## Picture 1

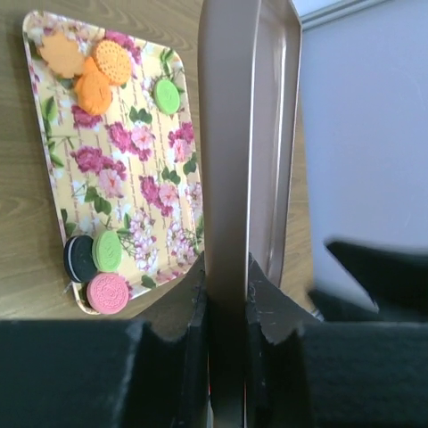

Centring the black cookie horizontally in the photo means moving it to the right.
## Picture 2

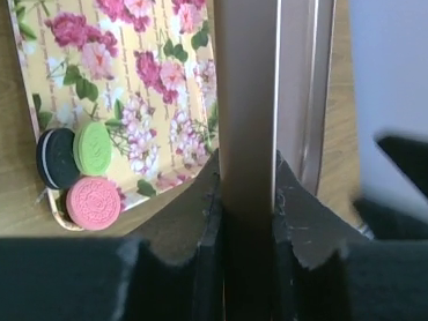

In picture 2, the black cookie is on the left.
